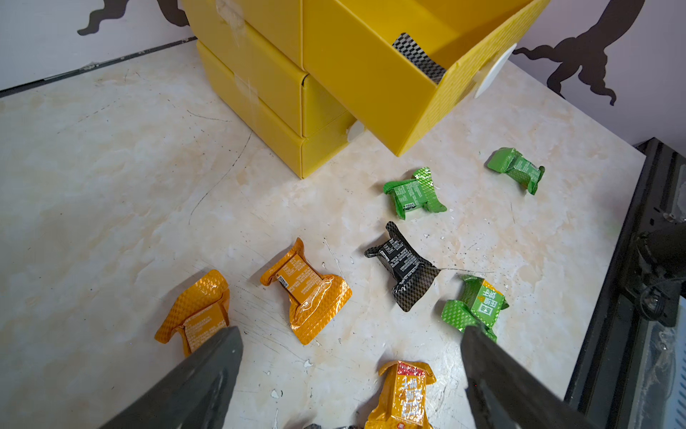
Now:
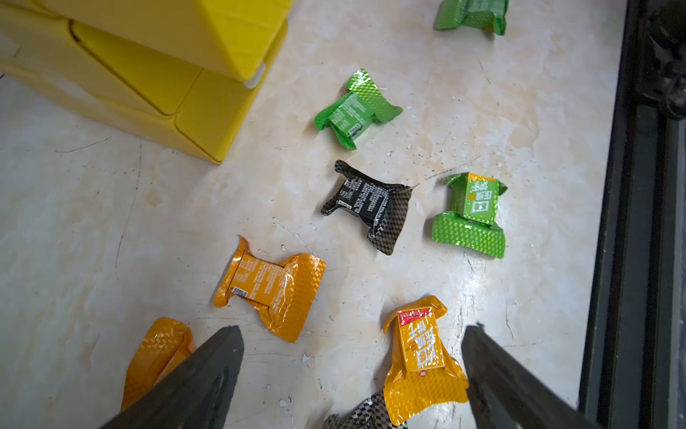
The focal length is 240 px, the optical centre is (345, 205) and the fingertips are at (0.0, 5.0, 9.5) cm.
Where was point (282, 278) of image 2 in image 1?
[317, 288]
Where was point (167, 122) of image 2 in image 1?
[299, 140]
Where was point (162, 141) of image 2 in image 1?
[272, 144]
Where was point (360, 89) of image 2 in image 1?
[421, 180]
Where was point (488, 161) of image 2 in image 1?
[498, 279]
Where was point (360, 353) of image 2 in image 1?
[353, 383]
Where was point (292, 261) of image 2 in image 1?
[329, 278]
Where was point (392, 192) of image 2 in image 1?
[421, 265]
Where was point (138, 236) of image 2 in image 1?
[218, 200]
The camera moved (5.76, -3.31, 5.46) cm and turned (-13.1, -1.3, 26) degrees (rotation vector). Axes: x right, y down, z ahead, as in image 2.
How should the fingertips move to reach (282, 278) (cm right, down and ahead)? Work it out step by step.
Match in image 1: (317, 288)
Lens distortion: small
Without the rotation = (317, 288) rotated by (13.1, 1.3, -26) degrees = (349, 234)
Disparity in x = 349 - 282 = 67 px
Pixels from centre = 349 - 345 = 4 px
Depth = (focal length · move right - pixels from centre · move ahead) / disparity = (240 · 5.76 - 4 · 5.46) / 67 = (1382.4 - 21.84) / 67 = 1360.56 / 67 = 20.3 cm
Right of the camera ≈ -5.3 cm
Down from the camera ≈ 5.8 cm
Offset = (right, down, depth) - fingertips = (-5.3, 5.8, 20.3) - (0.0, 5.0, 9.5) = (-5.3, 0.8, 10.8) cm
If I closed now, would that point be between the fingertips? no
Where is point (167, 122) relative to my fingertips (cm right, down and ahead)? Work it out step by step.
Match in image 1: (299, 140)
Lens distortion: small
Without the rotation = (299, 140) rotated by (13.1, 1.3, -26) degrees = (263, 108)
Disparity in x = 263 - 167 = 96 px
Pixels from centre = 263 - 345 = -82 px
Depth = (focal length · move right - pixels from centre · move ahead) / disparity = (240 · 5.76 - (-82) · 5.46) / 96 = (1382.4 - (-447.72)) / 96 = 1830.12 / 96 = 19.1 cm
Right of the camera ≈ -14.3 cm
Down from the camera ≈ -6.2 cm
Offset = (right, down, depth) - fingertips = (-14.3, -6.2, 19.1) - (0.0, 5.0, 9.5) = (-14.3, -11.2, 9.6) cm
If I closed now, would that point be between the fingertips? no
